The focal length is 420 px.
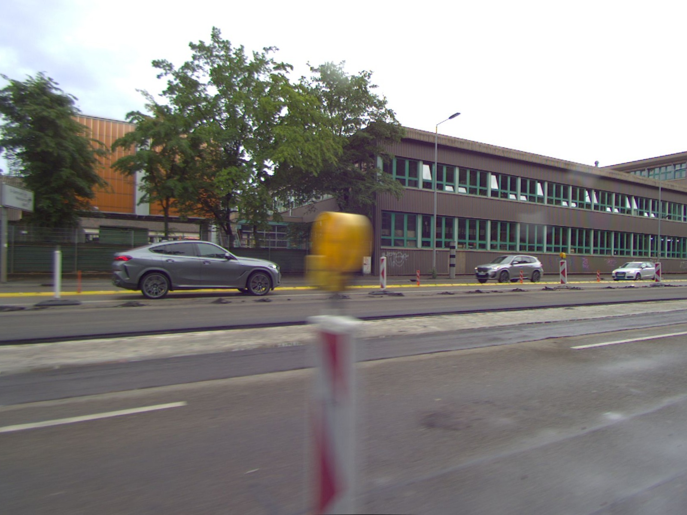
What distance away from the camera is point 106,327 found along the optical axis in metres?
7.14

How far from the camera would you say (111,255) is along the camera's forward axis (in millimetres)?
11818

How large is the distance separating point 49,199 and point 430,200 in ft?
77.5

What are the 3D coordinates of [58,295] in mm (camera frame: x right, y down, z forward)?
(-6600, 865, 10243)

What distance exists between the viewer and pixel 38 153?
22300 millimetres

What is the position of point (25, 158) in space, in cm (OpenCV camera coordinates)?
(-1659, -501, 2323)

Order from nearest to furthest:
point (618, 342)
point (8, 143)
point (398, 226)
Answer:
point (618, 342) → point (8, 143) → point (398, 226)

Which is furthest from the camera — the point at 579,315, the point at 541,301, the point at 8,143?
the point at 8,143

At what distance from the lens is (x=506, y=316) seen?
30.5 ft

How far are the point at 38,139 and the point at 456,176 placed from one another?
87.5 ft

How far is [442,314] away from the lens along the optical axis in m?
9.26

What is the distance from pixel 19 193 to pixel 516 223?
34.2 meters

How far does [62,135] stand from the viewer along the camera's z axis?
21052 millimetres

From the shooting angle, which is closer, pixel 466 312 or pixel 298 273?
pixel 466 312

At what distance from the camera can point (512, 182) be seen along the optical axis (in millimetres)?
36738

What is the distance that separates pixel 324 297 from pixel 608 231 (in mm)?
43038

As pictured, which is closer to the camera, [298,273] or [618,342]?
[618,342]

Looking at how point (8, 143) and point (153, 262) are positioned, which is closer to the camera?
point (153, 262)

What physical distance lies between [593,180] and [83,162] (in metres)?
43.3

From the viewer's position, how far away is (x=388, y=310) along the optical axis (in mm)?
9655

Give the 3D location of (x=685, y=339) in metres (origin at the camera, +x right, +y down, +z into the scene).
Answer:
(5.88, 1.36, 6.93)

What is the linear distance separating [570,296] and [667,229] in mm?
47278

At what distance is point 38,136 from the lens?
67.0 ft
